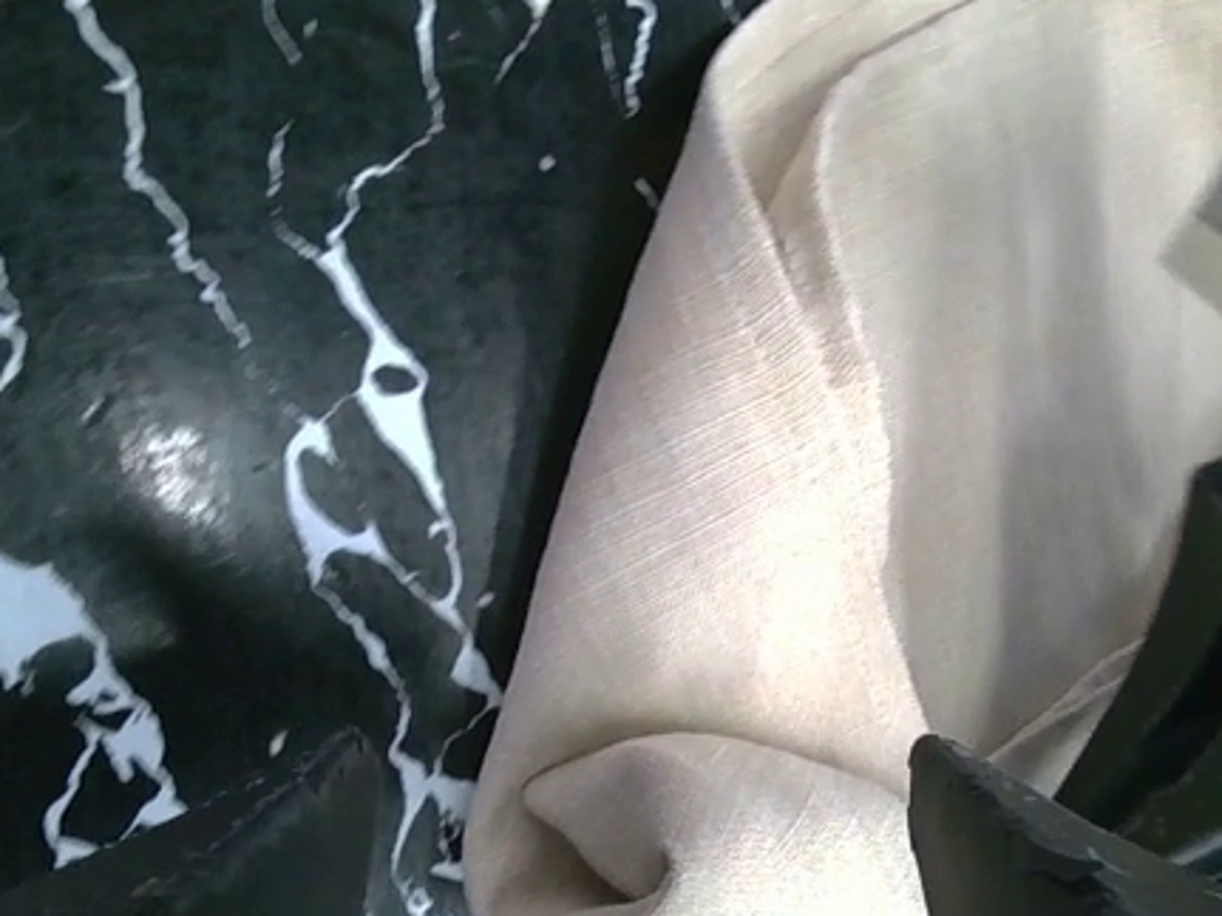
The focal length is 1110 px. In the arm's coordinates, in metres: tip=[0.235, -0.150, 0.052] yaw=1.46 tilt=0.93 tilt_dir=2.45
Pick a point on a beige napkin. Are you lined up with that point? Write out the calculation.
Beige napkin: pixel (908, 404)
Spot straight below the gripper: (518, 713)
Error right in the picture ~ 0.098 m
Error up in the picture ~ 0.053 m
Picture right, in the arm's axes = (cos(yaw), sin(yaw)) = (cos(1.46), sin(1.46)) = (0.111, 0.994)
Picture up, in the arm's axes = (-sin(yaw), cos(yaw)) = (-0.994, 0.111)
Move = error right * picture right + error up * picture up = 0.098 * (0.111, 0.994) + 0.053 * (-0.994, 0.111) = (-0.042, 0.103) m
Goal = tip + move = (0.235, -0.150) + (-0.042, 0.103) = (0.193, -0.047) m
Distance to move = sqrt((-0.042)**2 + 0.103**2) = 0.111 m
Lined up (within 0.02 m)? 0.111 >= 0.02, so no
